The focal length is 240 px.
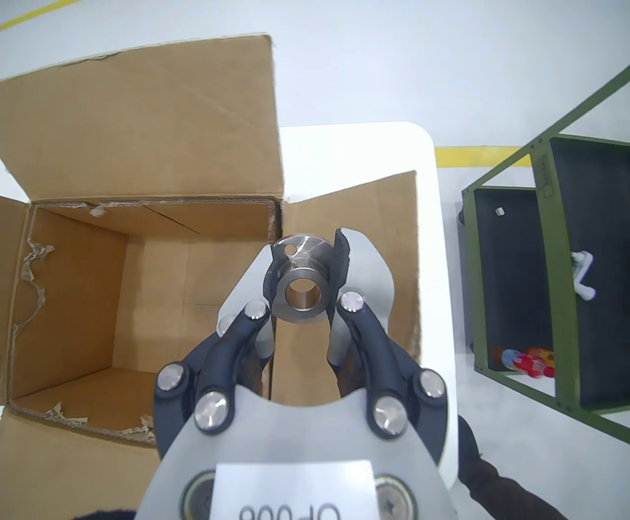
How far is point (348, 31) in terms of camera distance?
46.15 inches

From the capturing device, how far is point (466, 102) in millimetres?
1072

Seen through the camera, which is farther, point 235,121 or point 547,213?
point 547,213

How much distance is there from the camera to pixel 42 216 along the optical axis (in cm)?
26.9

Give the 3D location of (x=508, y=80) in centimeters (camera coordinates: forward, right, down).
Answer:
(107.8, 102.7, -86.1)

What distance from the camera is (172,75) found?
170mm

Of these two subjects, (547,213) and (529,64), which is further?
(529,64)

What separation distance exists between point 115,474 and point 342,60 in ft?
5.06

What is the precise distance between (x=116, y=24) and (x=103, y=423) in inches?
81.78

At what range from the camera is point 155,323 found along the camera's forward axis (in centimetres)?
37.8

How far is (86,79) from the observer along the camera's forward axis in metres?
0.17

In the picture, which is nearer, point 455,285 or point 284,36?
point 455,285

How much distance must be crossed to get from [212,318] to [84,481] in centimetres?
21.9

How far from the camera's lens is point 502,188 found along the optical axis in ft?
2.73

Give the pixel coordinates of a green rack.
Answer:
(541,236)

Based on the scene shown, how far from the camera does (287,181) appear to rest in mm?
399

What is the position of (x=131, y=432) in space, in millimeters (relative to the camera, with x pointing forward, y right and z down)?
(214, -167, 175)

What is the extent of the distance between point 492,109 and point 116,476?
164.0 cm
